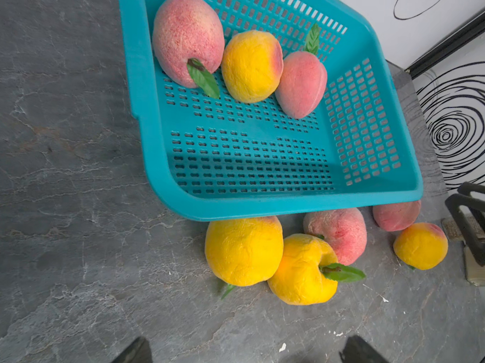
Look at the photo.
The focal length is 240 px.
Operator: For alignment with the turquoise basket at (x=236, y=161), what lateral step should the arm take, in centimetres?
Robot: 1.3 cm left
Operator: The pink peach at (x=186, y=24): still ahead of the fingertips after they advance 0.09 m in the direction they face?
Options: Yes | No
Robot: Yes
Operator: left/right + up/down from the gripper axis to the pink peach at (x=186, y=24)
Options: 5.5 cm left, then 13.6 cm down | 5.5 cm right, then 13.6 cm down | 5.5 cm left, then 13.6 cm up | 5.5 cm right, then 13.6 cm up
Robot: 5.5 cm left, then 13.6 cm up
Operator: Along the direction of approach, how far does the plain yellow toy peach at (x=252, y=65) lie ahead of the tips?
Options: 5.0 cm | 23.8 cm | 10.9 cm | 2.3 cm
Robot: 23.8 cm
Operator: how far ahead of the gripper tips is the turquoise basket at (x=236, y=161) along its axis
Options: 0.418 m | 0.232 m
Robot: 0.232 m
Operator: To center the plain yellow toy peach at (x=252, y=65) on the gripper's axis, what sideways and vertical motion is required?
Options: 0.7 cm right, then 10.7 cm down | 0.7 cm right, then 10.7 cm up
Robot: 0.7 cm right, then 10.7 cm up
